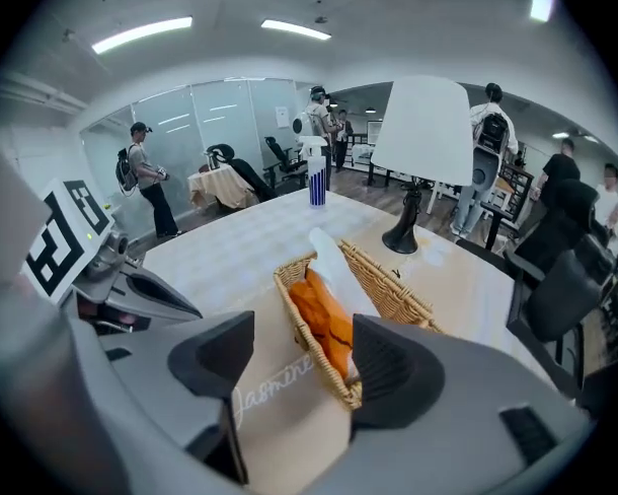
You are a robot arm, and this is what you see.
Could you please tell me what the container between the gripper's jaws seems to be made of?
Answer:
Woven wicker
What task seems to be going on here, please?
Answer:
The gripper seems to be putting cloths into a container on the table or taking them out.
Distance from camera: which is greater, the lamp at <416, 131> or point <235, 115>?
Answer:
Point <235, 115>
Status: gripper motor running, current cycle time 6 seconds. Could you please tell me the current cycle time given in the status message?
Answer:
The current cycle time is 6 seconds.
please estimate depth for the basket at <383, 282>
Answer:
About 7.6 inches
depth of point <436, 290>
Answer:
About 10.3 inches
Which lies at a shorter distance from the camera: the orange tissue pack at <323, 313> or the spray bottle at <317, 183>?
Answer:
The orange tissue pack
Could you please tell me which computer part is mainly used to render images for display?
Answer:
The graphics card (GPU)
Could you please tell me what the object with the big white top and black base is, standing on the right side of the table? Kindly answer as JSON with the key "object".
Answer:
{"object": "table lamp"}
